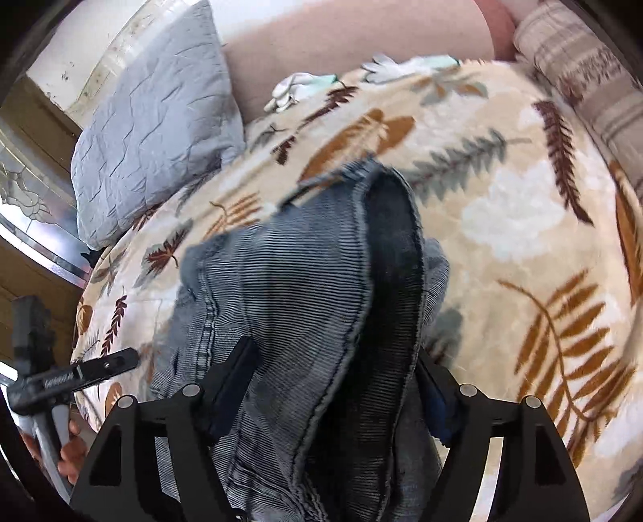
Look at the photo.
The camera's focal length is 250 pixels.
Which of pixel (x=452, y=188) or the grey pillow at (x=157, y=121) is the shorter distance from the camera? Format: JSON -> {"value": "pixel (x=452, y=188)"}
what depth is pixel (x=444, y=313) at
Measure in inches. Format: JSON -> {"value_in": 6.3}
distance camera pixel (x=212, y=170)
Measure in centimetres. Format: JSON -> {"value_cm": 38.7}
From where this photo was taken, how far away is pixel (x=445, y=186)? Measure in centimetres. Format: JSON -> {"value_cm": 20.4}
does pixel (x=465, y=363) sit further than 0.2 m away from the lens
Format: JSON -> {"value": false}
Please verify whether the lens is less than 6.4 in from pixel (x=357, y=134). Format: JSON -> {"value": false}
